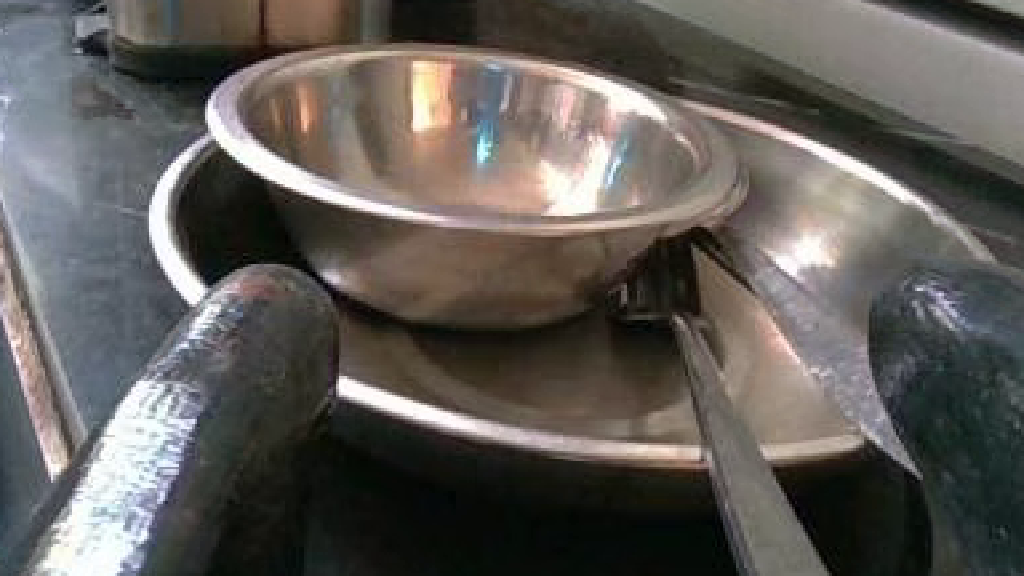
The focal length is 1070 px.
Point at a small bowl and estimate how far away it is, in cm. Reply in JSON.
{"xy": [425, 129], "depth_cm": 27.1}
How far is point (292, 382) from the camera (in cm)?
8.2
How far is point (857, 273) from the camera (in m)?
0.249
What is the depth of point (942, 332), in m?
0.086
